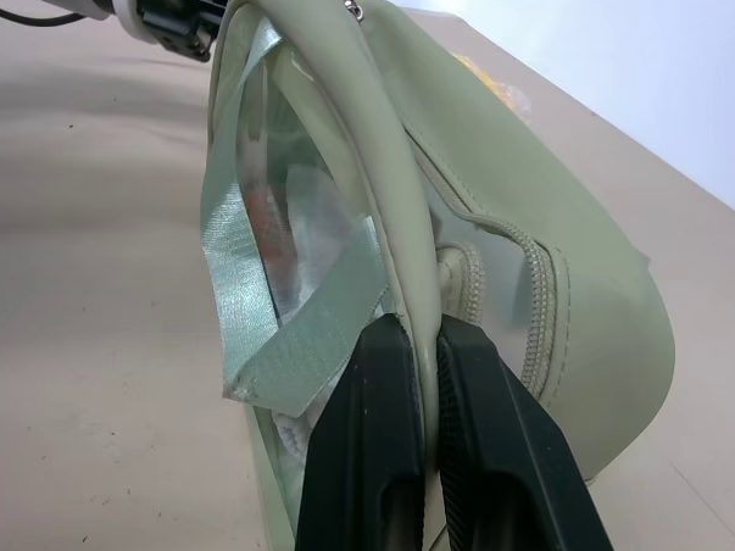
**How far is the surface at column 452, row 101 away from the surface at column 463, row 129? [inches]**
Just about 0.5in.

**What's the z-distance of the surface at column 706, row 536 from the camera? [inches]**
Approximately 8.9in.

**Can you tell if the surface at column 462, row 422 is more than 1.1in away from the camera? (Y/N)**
Y

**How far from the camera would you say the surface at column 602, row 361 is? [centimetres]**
Roughly 9.7cm from the viewpoint.

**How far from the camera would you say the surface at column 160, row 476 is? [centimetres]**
Its depth is about 19.2cm.

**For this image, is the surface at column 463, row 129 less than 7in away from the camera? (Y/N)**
Y

